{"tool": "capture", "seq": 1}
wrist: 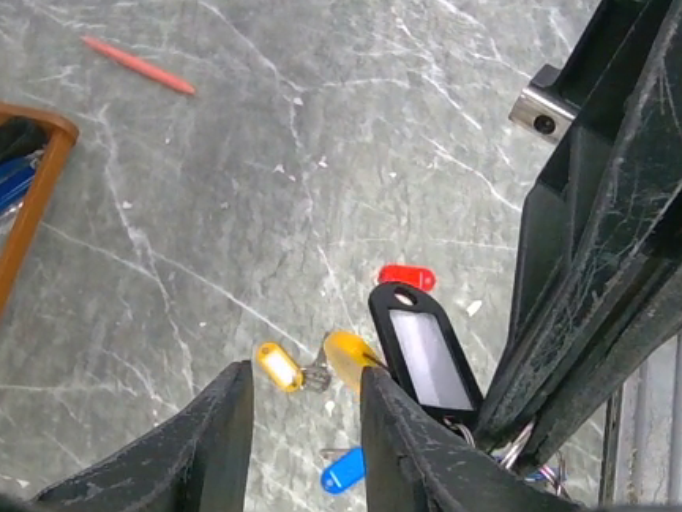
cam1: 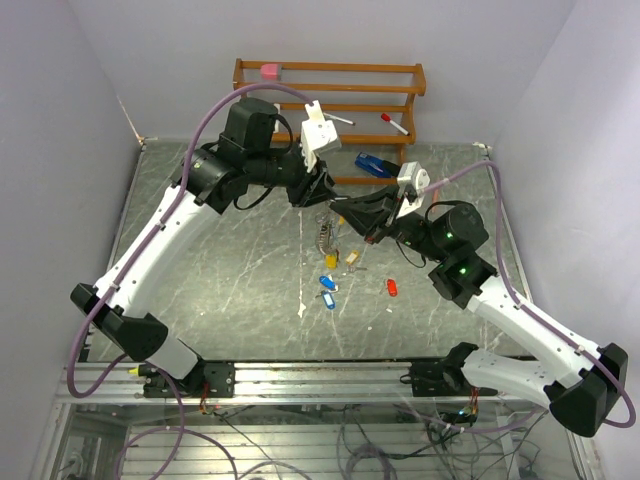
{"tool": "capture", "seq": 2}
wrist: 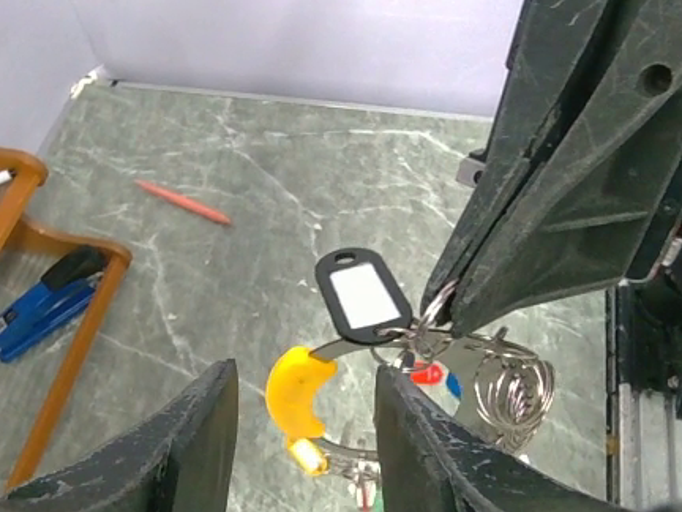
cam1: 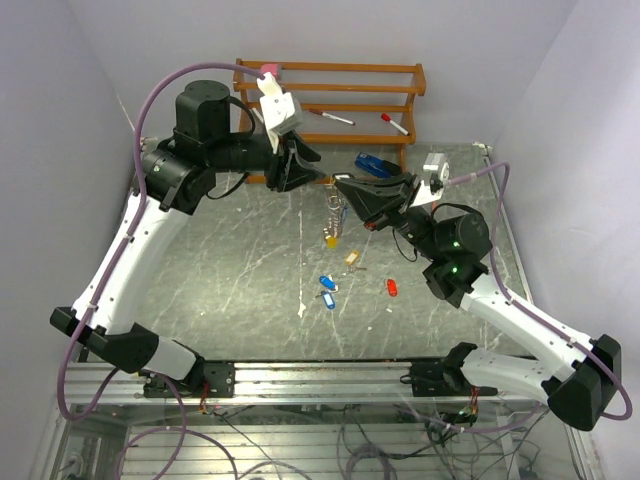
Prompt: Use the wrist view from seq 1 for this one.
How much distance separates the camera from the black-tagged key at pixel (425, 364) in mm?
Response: Approximately 140 millimetres.

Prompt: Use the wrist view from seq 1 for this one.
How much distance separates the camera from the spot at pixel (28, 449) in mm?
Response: Approximately 491 millimetres.

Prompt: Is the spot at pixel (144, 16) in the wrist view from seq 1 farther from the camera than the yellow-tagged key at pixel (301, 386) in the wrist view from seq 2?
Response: Yes.

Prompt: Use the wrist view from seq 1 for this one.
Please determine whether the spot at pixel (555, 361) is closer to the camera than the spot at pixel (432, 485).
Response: No.

